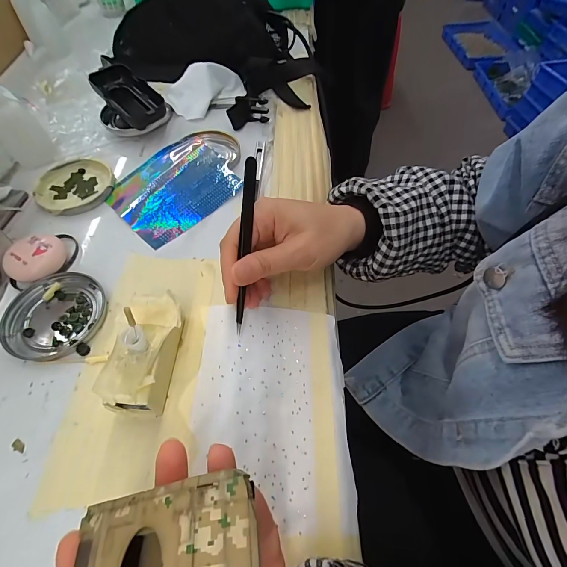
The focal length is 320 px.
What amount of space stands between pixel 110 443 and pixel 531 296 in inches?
11.58

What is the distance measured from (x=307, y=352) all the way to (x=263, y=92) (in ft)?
1.273

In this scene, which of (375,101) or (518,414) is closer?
(518,414)

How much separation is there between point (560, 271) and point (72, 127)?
0.542 metres

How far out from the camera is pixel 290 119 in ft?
1.354

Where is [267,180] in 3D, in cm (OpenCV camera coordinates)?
(-1.8, -11.6, 35.7)

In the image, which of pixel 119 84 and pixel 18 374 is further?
pixel 119 84

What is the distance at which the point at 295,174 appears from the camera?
35.3 cm

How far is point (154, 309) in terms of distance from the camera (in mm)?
236

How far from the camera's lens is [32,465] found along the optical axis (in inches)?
8.32

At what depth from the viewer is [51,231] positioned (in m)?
0.321

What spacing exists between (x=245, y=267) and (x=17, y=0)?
0.659 meters

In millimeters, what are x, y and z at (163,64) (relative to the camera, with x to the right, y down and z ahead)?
(-186, -338, 487)

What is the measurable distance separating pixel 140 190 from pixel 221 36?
0.960 ft

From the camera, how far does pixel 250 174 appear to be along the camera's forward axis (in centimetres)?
23.0

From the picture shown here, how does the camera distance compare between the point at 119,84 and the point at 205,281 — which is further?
the point at 119,84

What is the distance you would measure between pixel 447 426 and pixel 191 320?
241 mm

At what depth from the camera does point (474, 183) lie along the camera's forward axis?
0.328 meters

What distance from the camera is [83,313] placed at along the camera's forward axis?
0.269 meters

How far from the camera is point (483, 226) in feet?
0.937

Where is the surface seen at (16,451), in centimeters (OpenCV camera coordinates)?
(-18.3, 11.5, 21.6)

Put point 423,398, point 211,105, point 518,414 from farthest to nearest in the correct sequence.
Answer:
1. point 211,105
2. point 423,398
3. point 518,414

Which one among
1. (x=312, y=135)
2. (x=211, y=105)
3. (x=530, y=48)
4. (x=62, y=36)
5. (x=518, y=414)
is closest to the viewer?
(x=518, y=414)
